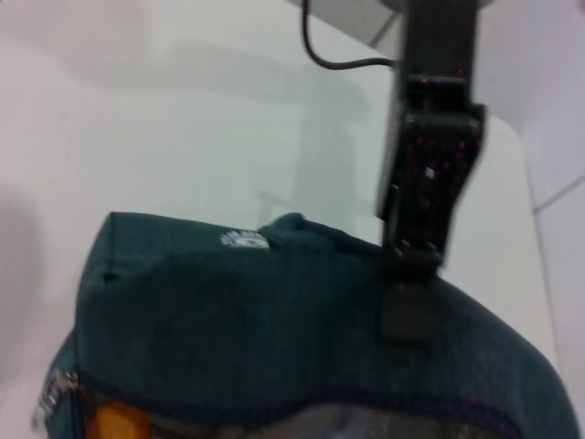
does the camera sit more than 0.4 m from the surface at 489,290
Reply YES or NO.

YES

Between the surface at 220,202 and the surface at 71,218, which is further from where the shot was taken? Reply in plain English.

That's the surface at 220,202.

please estimate depth for the surface at 531,308
Reply in plain English.

The depth is 0.569 m.

distance from camera to the surface at 185,19? Reply in plain English.

Close to 0.574 m.

